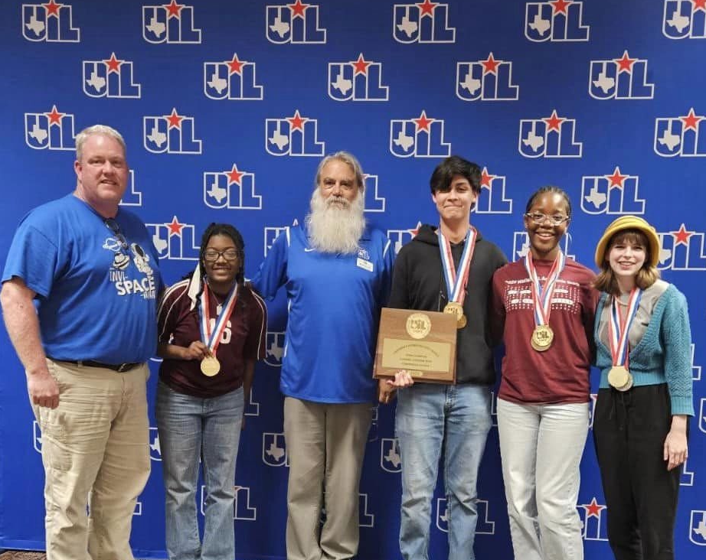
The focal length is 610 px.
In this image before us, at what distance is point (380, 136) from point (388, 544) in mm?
2164

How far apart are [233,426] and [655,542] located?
1919 millimetres

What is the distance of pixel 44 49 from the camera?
3423 mm

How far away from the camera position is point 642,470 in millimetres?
2377

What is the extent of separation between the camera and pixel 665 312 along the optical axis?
2.37 m

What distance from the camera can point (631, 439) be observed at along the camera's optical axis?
2.40 m

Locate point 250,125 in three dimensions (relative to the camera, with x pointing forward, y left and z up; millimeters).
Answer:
(3271, 539, 815)

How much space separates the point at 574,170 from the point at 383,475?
188cm

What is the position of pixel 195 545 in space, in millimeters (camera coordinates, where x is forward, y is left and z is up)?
(2917, 757, -1284)

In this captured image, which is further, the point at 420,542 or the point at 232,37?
the point at 232,37

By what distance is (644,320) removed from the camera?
2412 millimetres

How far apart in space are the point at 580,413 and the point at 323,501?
137cm

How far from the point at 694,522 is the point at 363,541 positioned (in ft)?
5.65

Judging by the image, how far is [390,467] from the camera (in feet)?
10.5

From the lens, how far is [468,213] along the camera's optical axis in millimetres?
2761

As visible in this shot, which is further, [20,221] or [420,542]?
[20,221]

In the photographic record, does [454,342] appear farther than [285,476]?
No

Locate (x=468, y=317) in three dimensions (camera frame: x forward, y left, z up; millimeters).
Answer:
(2693, -518, -167)

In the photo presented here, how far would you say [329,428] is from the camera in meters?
2.91

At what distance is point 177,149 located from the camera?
334cm

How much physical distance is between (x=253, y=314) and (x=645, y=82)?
2.25 m
